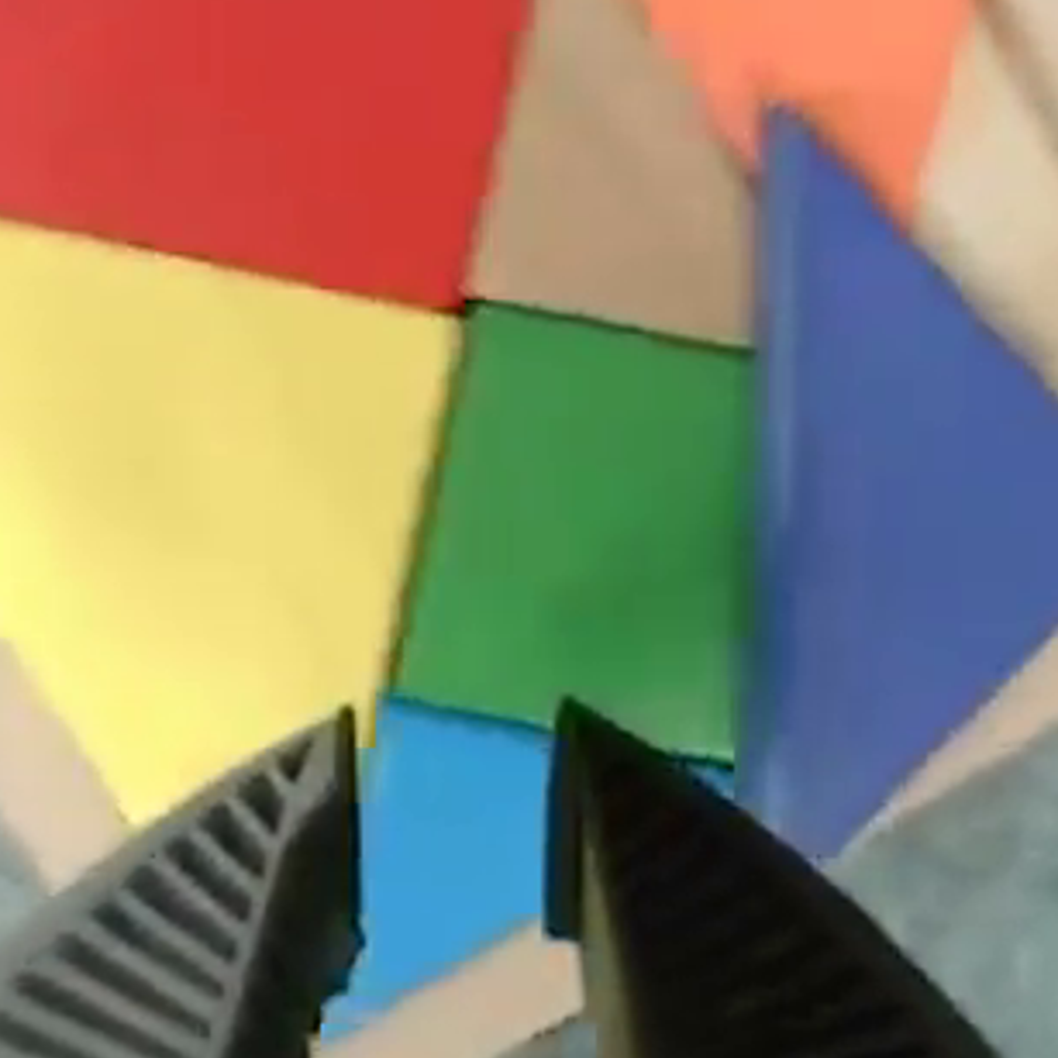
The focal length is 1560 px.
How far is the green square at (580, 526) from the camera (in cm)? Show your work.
Physical span ≈ 2.6 cm
Edges: (434, 499), (749, 559)
Span in the image = sqrt((749 - 434)^2 + (559 - 499)^2) = 321 px
Depth = focal length * physical span / span in the image = 1560 * 2.6 / 321 = 12.6 cm
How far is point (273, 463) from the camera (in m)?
0.124
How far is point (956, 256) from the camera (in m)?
0.122
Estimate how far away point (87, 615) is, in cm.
12.9
